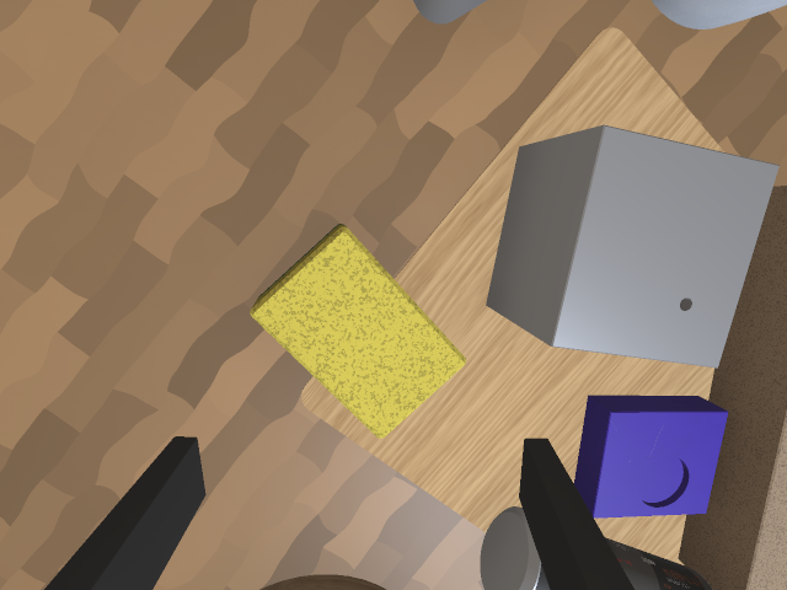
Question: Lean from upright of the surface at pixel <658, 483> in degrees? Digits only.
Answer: 90

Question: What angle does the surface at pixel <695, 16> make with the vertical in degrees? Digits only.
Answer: 5

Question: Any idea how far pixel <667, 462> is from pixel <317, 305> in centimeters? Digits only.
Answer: 22.2

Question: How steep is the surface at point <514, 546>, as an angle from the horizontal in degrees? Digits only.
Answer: 90

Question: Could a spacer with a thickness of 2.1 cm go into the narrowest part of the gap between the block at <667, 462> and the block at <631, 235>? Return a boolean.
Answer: true

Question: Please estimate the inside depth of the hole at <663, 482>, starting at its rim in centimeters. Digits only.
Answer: 0.4

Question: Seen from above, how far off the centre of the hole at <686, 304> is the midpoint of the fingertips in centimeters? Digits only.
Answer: 13.8

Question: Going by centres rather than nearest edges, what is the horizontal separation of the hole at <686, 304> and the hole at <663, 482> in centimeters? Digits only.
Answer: 12.6

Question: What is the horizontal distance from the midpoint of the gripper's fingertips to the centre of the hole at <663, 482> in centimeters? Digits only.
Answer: 20.5

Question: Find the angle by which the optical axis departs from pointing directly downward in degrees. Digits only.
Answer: 15

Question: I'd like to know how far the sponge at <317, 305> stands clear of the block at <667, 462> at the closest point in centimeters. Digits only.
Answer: 9.1

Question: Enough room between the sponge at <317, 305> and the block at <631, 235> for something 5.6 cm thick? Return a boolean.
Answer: false

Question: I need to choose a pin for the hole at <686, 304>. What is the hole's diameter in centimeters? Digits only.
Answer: 0.5

